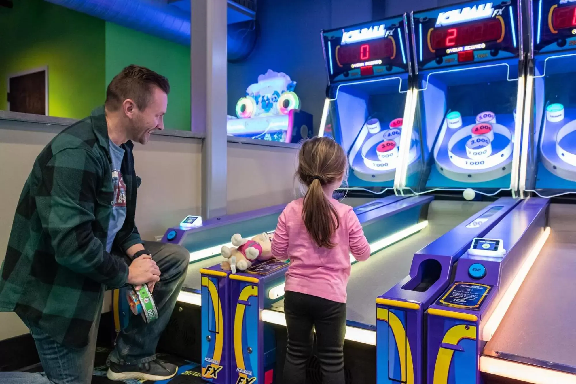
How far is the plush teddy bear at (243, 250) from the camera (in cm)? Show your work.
Opposite edges: (220, 252), (271, 252)
Physical size ≈ 22.3 cm
Size in the image = 271 - 220 = 51 px
Focal length ≈ 450 px
Distance = focal length * physical size / size in the image = 450 * 22.3 / 51 = 196.8 cm
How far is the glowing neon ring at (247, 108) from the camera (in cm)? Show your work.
Opposite edges: (246, 96), (246, 118)
Physical size ≈ 29.0 cm
Size in the image = 118 - 96 = 22 px
Distance = focal length * physical size / size in the image = 450 * 29.0 / 22 = 593.2 cm
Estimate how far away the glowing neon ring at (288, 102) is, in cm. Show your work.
Opposite edges: (287, 91), (287, 114)
Physical size ≈ 29.2 cm
Size in the image = 114 - 91 = 23 px
Distance = focal length * physical size / size in the image = 450 * 29.2 / 23 = 571.3 cm
